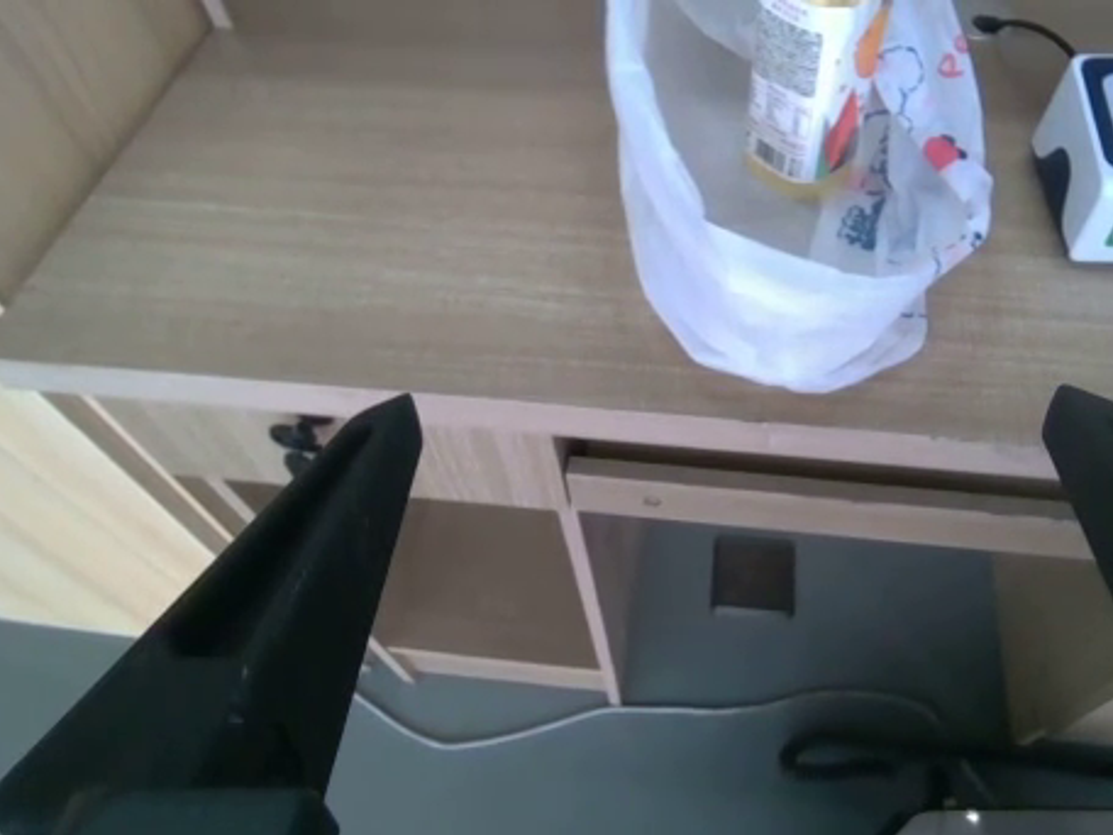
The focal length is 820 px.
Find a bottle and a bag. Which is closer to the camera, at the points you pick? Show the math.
Bottle: pixel (818, 35), depth ≈ 41.5 cm
Bag: pixel (787, 281), depth ≈ 34.7 cm
Comparison: 34.7 < 41.5
Answer: bag
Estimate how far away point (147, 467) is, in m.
0.63
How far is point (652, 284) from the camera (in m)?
0.42
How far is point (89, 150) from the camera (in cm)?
53.0
